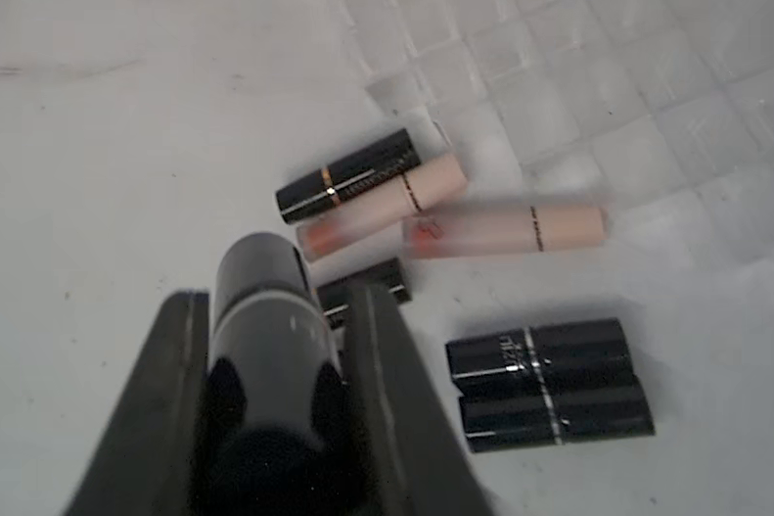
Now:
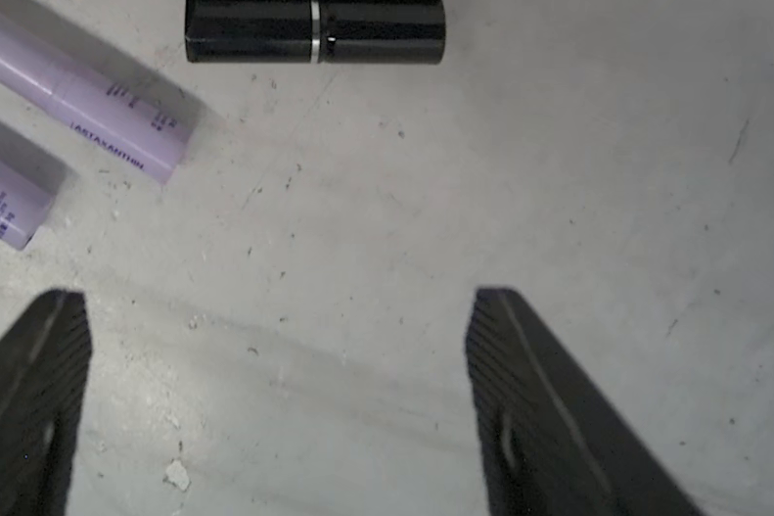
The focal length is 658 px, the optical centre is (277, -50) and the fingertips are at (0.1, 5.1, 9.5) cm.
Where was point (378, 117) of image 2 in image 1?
[628, 488]
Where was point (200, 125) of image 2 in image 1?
[497, 513]
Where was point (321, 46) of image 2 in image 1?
[560, 428]
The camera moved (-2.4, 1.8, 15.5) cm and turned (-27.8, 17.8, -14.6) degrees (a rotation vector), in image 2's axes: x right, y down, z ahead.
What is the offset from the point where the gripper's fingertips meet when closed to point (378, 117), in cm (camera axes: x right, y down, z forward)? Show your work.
In image 1: (628, 488)
Lens distortion: small, but non-square pixels can throw off triangulation
Depth by eye ≈ 20.8 cm
Right of the camera ≈ 3.2 cm
Down from the camera ≈ 4.9 cm
From the fingertips = (right, down, depth) − fingertips = (3.2, 4.9, 20.8) − (0.1, 5.1, 9.5) = (3.1, -0.2, 11.3) cm
Between the fingers? no
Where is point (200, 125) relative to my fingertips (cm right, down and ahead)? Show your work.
In image 1: (497, 513)
Lens distortion: small, but non-square pixels can throw off triangulation
Depth by eye ≈ 20.8 cm
Right of the camera ≈ -2.5 cm
Down from the camera ≈ 5.2 cm
From the fingertips = (right, down, depth) − fingertips = (-2.5, 5.2, 20.8) − (0.1, 5.1, 9.5) = (-2.6, 0.1, 11.3) cm
Between the fingers? no
